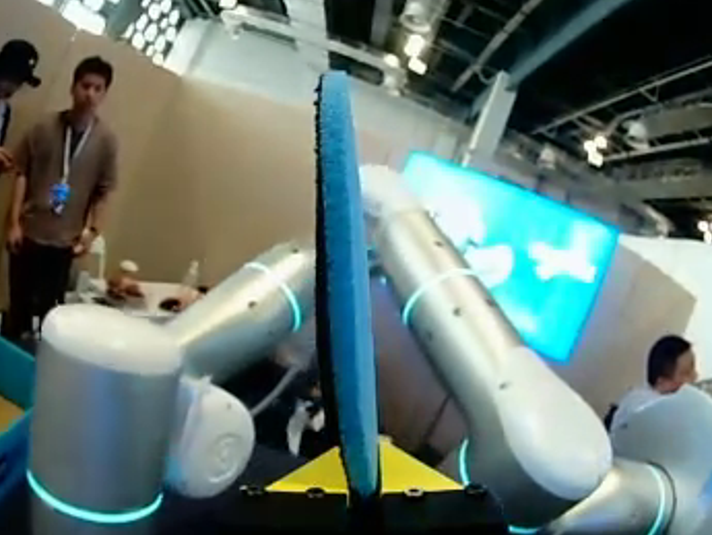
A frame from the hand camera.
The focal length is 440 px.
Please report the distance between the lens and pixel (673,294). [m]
I'd say 2.29 metres.

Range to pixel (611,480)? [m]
It's roughly 0.37 metres from the lens.

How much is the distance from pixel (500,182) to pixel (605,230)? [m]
approx 0.52 metres

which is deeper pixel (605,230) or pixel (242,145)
Pixel (242,145), it's more distant.

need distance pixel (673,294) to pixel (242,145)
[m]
Roughly 2.87 metres.

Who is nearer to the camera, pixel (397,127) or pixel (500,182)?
Pixel (500,182) is nearer the lens.

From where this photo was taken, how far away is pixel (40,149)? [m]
Looks like 1.51 metres.

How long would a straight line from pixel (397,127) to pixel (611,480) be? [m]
About 7.14 metres, straight-line.

